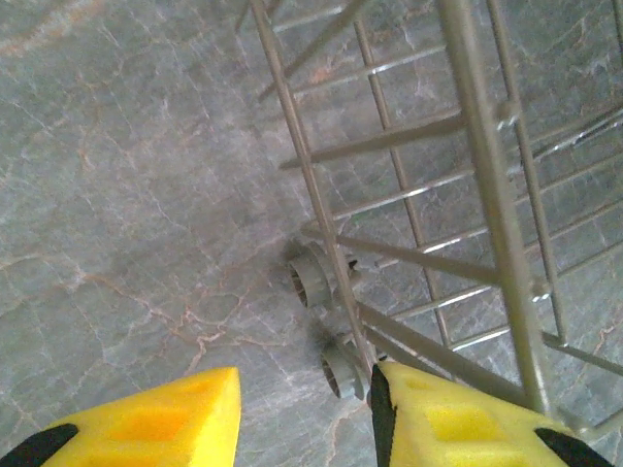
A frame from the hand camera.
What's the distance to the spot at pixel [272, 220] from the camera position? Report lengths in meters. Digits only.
0.216
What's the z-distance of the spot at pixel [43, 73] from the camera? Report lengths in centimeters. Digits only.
17.6
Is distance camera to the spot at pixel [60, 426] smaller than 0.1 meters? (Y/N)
Y
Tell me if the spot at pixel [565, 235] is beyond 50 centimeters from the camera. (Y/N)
N
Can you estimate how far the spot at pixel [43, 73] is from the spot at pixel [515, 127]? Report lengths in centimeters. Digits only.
26.6
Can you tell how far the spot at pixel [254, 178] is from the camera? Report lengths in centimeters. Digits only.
21.1
